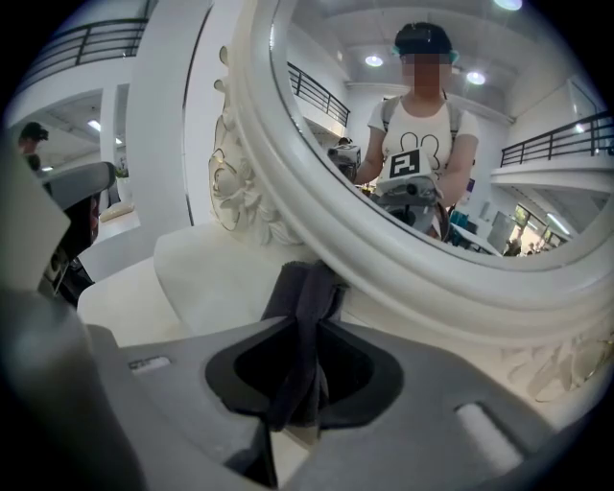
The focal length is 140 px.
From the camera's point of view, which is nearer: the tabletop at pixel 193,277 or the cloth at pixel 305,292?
Going with the cloth.
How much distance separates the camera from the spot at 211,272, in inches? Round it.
It's 7 inches away.
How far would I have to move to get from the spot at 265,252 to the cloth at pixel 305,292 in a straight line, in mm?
That's roughly 111 millimetres.
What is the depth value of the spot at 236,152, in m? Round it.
Somewhere near 0.16 metres.
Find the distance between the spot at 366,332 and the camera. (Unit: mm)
Looks like 78 millimetres.
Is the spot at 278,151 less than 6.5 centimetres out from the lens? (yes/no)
No.
